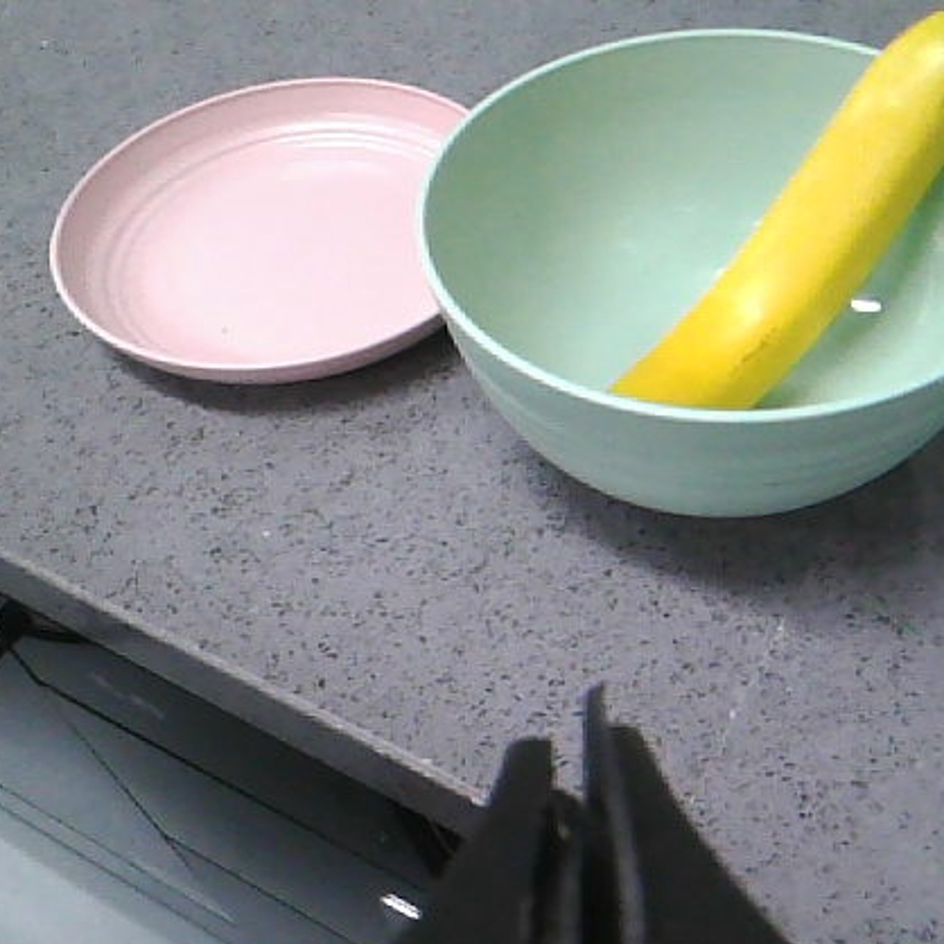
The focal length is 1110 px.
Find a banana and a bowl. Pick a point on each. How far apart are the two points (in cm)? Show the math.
Banana: pixel (888, 141), depth ≈ 35.7 cm
Bowl: pixel (597, 190), depth ≈ 42.5 cm
Difference across the image ≈ 9.1 cm
Depth difference = 42.5 - 35.7 = 6.8 cm
Total distance = sqrt(difference across the image^2 + depth difference^2) = sqrt(9.1^2 + 6.8^2) = 11.4 cm
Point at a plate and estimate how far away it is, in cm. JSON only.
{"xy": [236, 247], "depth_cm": 49.3}
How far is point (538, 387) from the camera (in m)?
0.305
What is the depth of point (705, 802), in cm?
32.3
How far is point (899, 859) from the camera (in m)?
0.310
